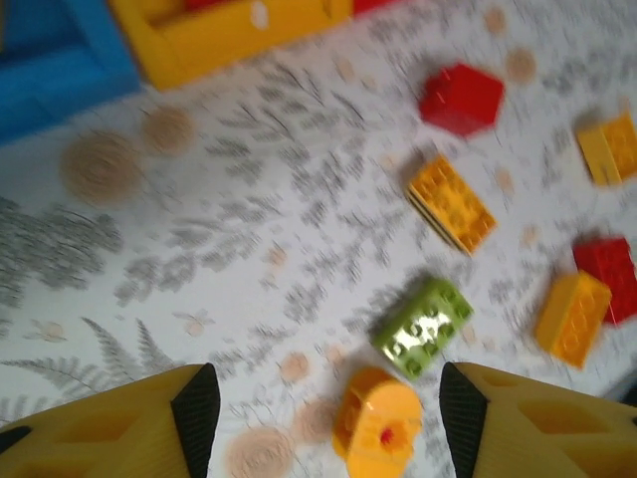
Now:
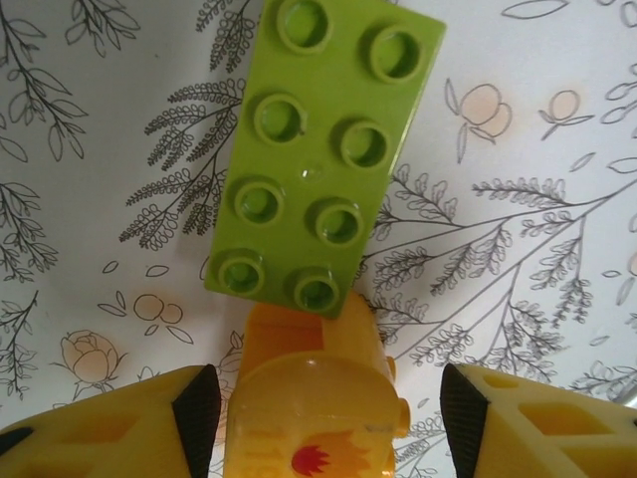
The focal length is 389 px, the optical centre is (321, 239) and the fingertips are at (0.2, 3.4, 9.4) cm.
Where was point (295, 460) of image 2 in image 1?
[381, 435]
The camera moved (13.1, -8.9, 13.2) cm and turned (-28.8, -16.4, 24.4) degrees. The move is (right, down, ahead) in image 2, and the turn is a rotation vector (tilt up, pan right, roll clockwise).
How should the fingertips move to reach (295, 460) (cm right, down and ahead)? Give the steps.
In image 1: (381, 435)
Lens distortion: small
Without the rotation = (381, 435) rotated by (28.8, 16.4, -24.4) degrees = (528, 172)
Parallax in y = 172 - 460 = -288 px
Pixels from centre = 172 - 239 = -67 px
Depth = (focal length * move down - pixels from centre * move ahead) / parallax = (389 * (-8.9) - (-67) * 13.2) / (-288) = (-3462.1 - (-884.4)) / (-288) = -2577.7 / (-288) = 9.0 cm
Right of the camera = (x - centre x) * depth / focal length = (295 - 321) * 9.0 / 389 = -0.6 cm
Down from the camera = (y - centre y) * depth / focal length = (460 - 239) * 9.0 / 389 = 5.1 cm
Offset = (right, down, depth) - fingertips = (-0.6, 5.1, 9.0) - (0.2, 3.4, 9.4) = (-0.8, 1.7, -0.4) cm
Between the fingers? maybe
